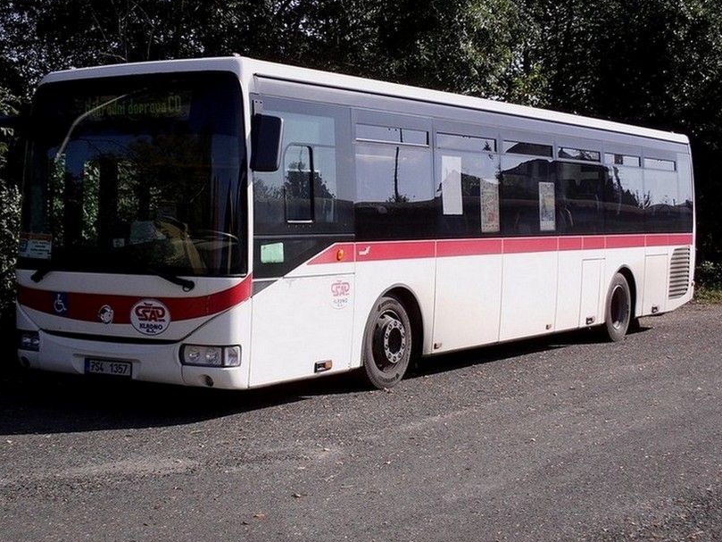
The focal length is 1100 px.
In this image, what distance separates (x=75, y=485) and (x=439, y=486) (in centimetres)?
238

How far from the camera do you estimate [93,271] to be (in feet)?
31.3

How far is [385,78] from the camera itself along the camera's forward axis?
1846 centimetres

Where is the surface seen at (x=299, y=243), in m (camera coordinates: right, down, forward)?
(-0.55, -0.25, 9.84)

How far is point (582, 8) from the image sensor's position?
27443 millimetres

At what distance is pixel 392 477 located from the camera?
7529 mm

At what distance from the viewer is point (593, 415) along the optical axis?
32.3 ft

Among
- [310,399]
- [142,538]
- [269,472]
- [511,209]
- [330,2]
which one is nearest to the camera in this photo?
[142,538]

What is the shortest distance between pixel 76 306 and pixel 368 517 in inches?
163

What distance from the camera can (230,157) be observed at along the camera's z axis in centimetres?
917

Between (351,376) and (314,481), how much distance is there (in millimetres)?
4567

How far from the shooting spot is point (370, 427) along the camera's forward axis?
9223 millimetres

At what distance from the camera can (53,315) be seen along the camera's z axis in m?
9.74

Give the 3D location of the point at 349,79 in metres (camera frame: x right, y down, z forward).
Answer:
(-0.11, -1.88, 10.67)

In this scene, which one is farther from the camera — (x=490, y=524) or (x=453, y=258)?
(x=453, y=258)

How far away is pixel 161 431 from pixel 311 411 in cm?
156

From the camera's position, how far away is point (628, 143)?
1650 cm

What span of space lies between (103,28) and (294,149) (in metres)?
9.60

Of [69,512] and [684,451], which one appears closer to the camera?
[69,512]

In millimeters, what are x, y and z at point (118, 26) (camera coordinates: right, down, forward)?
(-4060, -4088, 18104)

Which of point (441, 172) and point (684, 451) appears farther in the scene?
point (441, 172)

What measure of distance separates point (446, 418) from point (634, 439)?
1.65 metres

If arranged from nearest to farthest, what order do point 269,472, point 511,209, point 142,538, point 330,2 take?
point 142,538 < point 269,472 < point 511,209 < point 330,2
